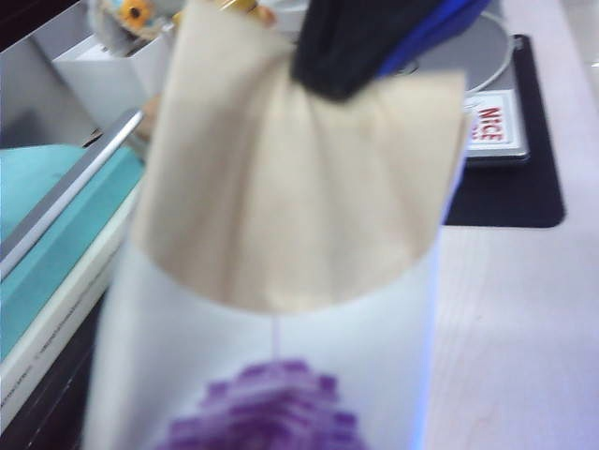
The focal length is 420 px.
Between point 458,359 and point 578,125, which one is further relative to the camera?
point 578,125

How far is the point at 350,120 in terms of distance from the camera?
0.218ft

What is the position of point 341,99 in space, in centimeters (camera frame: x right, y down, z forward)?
(0.5, -2.0, 6.8)

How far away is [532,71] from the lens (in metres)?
0.445

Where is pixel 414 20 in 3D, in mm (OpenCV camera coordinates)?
(18, -35, 72)

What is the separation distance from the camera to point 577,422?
21.7 centimetres

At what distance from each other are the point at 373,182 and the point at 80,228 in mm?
285

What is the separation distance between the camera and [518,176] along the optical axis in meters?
0.345

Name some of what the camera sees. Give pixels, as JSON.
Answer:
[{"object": "beige tissue", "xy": [290, 206]}]

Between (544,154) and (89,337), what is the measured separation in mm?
371

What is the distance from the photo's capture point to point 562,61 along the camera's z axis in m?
0.453

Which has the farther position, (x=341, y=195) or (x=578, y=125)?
(x=578, y=125)

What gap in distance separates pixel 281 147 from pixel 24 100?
0.563 metres

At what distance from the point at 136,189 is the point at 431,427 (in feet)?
0.877

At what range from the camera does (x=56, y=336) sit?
0.874 feet

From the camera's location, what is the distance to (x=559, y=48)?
47.3 centimetres

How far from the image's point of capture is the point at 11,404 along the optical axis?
24.0 centimetres

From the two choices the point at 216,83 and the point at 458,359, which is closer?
the point at 216,83
